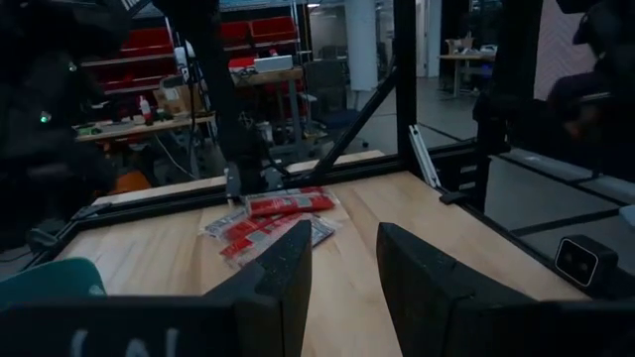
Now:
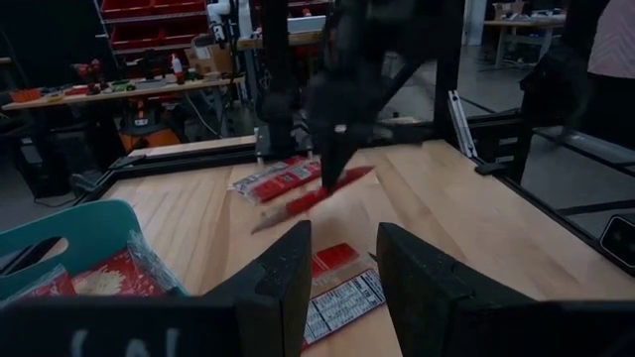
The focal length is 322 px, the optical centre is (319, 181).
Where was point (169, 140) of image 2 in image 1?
[137, 183]
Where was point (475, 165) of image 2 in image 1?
[439, 194]
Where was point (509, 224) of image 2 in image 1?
[473, 251]
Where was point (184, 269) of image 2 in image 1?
hidden
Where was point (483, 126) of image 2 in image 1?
[443, 156]
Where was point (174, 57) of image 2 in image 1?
[141, 98]
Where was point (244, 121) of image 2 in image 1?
[216, 158]
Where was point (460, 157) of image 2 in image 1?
[425, 187]
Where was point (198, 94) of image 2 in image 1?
[168, 134]
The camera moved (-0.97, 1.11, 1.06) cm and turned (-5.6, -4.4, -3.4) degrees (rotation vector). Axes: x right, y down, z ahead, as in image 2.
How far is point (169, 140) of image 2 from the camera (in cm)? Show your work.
Same point in image 1: (137, 183)
Lens distortion: small
Without the rotation = (137, 183) rotated by (5.6, 4.4, 3.4) degrees = (169, 142)
Disparity in y = 142 − 140 = 2 px, too small to triangulate
Depth ≈ 255.6 cm
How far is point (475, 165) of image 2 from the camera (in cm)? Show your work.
Same point in image 1: (439, 194)
Lens distortion: small
Without the rotation = (439, 194) rotated by (5.6, 4.4, 3.4) degrees = (468, 170)
Disparity in x = 468 − 475 = -7 px, too small to triangulate
Depth ≈ 58.8 cm
